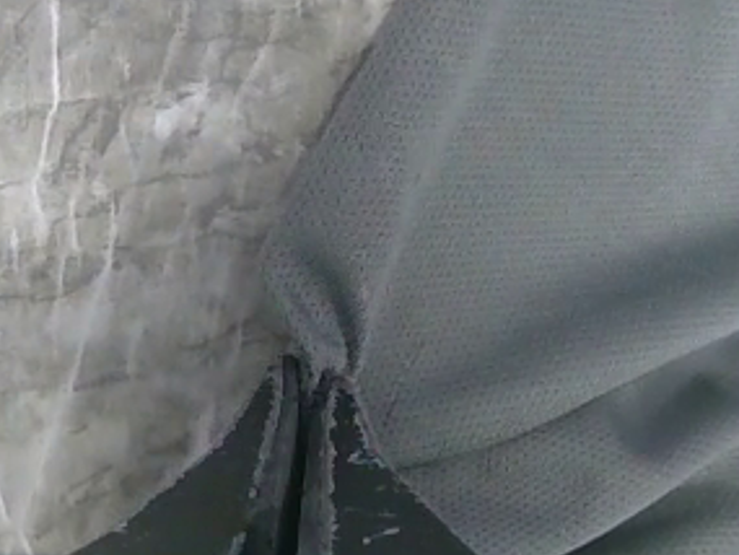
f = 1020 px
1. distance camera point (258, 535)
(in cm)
Somewhere near 8.7 cm.
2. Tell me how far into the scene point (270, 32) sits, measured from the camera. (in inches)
I'd say 5.7 in.
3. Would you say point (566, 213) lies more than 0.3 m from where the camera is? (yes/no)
No.
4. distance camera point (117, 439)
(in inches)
Approximately 5.9 in.
